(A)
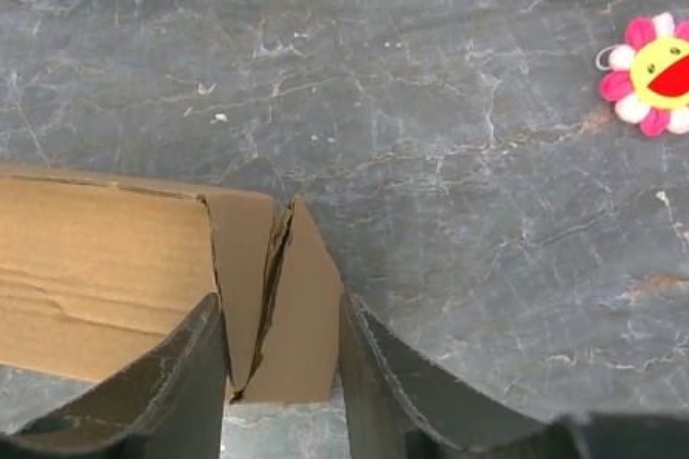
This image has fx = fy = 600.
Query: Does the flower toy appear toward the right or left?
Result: Right
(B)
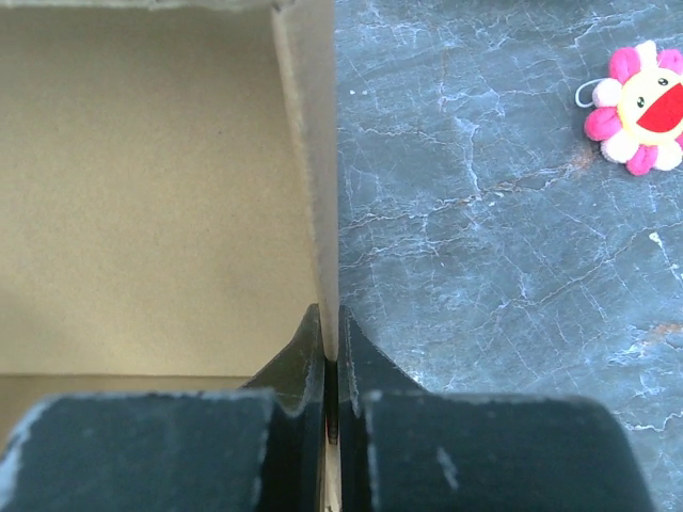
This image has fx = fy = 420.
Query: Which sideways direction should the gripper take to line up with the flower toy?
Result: Right
